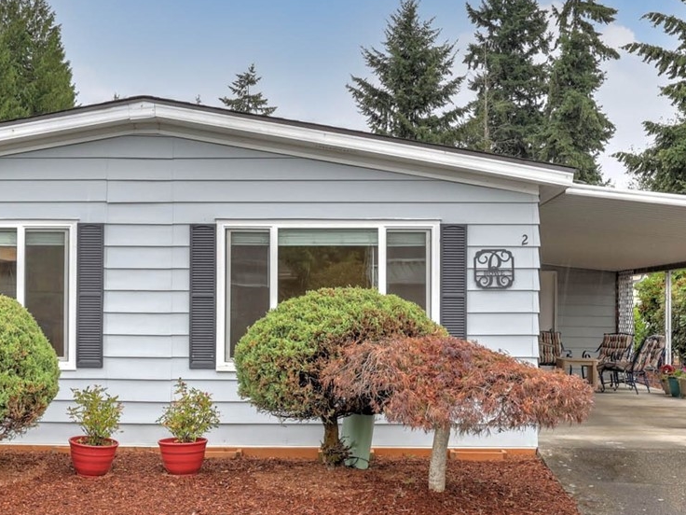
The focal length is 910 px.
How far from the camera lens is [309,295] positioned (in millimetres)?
6791

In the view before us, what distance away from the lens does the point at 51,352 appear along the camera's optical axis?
6.83 m

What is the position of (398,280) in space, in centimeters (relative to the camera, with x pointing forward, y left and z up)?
(785, -47, -20)

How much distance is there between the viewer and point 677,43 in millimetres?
23944

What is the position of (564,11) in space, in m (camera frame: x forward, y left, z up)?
(29.16, -6.93, 7.69)

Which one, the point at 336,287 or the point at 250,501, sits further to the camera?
the point at 336,287

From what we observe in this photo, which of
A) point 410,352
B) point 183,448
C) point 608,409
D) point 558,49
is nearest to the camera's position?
point 410,352

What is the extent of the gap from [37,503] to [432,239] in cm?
380

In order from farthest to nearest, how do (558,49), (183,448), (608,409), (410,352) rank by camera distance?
(558,49), (608,409), (183,448), (410,352)

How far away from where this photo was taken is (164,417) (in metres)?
7.31

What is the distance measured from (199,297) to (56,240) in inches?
53.6

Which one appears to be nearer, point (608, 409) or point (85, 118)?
point (85, 118)

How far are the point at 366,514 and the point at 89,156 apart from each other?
395 centimetres

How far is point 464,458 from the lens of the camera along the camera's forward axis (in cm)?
780

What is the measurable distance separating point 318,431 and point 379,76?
2484cm

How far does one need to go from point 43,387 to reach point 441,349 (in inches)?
114

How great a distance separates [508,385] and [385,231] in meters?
2.57

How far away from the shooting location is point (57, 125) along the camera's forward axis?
7651 mm

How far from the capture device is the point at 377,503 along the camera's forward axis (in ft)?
20.5

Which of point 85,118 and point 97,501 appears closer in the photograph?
point 97,501

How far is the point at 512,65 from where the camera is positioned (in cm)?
3156

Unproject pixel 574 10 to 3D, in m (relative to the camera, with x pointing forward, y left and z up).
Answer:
(28.99, -7.20, 7.67)

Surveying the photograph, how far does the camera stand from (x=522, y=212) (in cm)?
788
